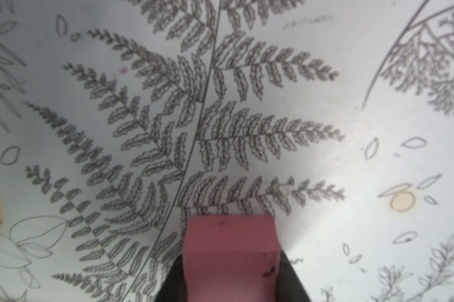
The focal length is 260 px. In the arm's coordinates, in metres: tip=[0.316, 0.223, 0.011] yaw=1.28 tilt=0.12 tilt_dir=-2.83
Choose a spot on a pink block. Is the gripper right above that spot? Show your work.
Pink block: at (231, 246)
Spot straight below the gripper: (229, 268)
Offset right in the image ≈ 0.001 m
Offset up in the image ≈ 0.021 m
Image right, in the arm's axes = (cos(yaw), sin(yaw)) = (cos(1.28), sin(1.28)) = (0.287, 0.958)
Image up, in the arm's axes = (-sin(yaw), cos(yaw)) = (-0.958, 0.287)
Move = offset right · image right + offset up · image up = 0.001 · (0.287, 0.958) + 0.021 · (-0.958, 0.287) = (-0.020, 0.007) m
Goal = tip + move = (0.316, 0.223) + (-0.020, 0.007) = (0.296, 0.230) m
Length of the move = √((-0.020)² + 0.007²) = 0.021 m
Lined up (within 0.02 m)? 0.021 ≥ 0.02, so no
